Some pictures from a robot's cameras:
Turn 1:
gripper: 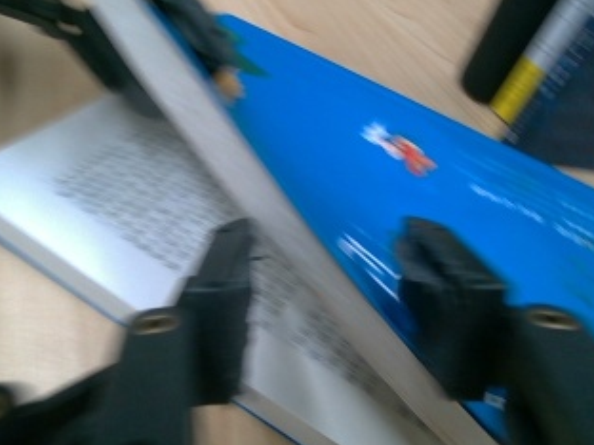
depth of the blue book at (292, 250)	132 mm
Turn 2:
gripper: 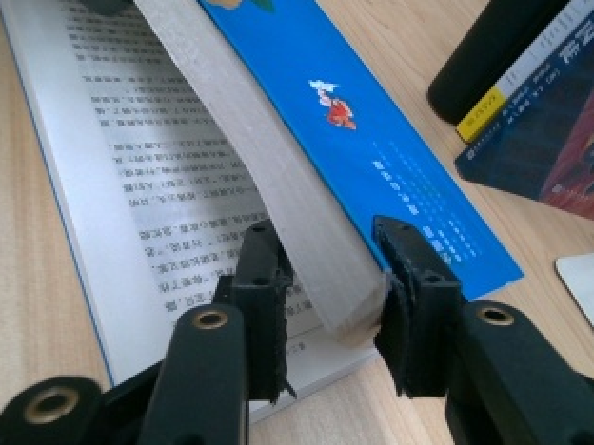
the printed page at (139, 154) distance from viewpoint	179 mm
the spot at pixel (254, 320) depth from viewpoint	76 mm
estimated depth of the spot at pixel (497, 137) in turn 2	242 mm
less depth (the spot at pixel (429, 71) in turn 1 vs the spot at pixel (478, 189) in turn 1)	the spot at pixel (478, 189) in turn 1
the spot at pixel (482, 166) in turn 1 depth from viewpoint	194 mm
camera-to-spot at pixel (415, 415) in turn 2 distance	161 mm
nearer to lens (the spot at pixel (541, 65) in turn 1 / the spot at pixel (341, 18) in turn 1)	the spot at pixel (541, 65) in turn 1
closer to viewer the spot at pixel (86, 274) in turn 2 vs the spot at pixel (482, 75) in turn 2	the spot at pixel (86, 274) in turn 2
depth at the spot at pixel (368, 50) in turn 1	299 mm
